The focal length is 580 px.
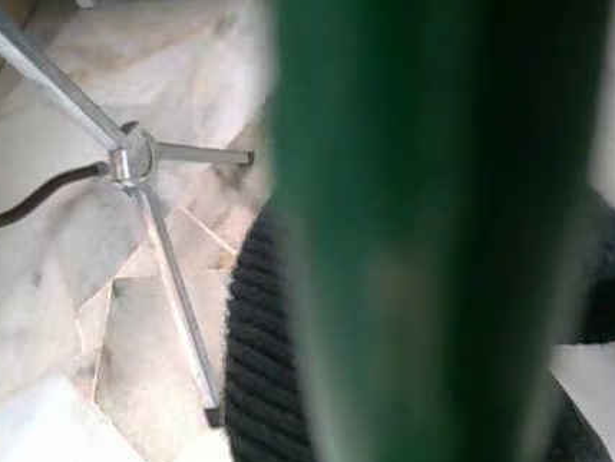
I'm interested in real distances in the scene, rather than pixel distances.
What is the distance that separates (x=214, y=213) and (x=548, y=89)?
907 millimetres

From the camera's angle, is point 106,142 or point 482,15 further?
point 106,142

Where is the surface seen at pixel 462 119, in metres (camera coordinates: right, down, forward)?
(0.019, -0.013, 0.070)

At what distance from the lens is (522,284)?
67 mm

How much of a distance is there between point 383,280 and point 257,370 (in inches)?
0.73

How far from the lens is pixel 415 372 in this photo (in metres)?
0.065

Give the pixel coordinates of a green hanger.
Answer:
(429, 218)

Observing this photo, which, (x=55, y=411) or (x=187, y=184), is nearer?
(x=55, y=411)

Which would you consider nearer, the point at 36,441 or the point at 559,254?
the point at 559,254

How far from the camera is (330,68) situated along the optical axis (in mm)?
75

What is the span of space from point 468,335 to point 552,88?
0.033 meters

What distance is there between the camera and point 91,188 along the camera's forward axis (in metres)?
1.060

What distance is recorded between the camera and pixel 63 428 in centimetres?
83.2

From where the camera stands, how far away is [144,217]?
2.272ft

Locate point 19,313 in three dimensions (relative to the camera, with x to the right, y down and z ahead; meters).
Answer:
(-0.465, 0.136, 0.955)

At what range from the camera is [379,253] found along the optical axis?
0.068 meters

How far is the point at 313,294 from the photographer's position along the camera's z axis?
7.1 cm

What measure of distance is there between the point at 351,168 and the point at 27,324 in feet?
3.247
